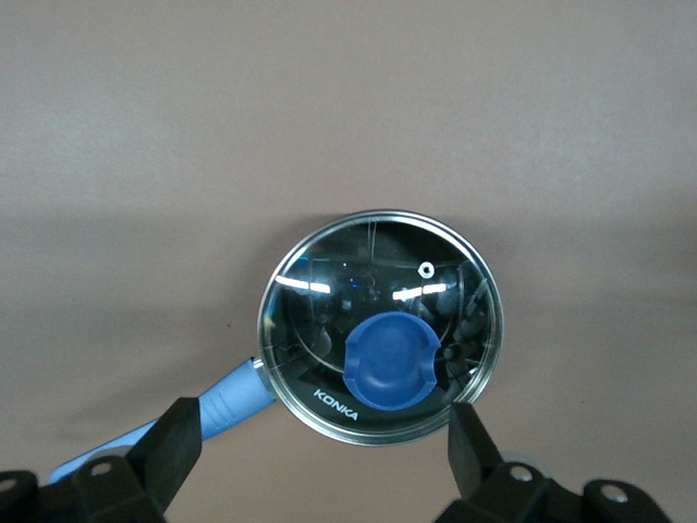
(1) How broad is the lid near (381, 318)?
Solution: I'd put it at 16.5 cm.
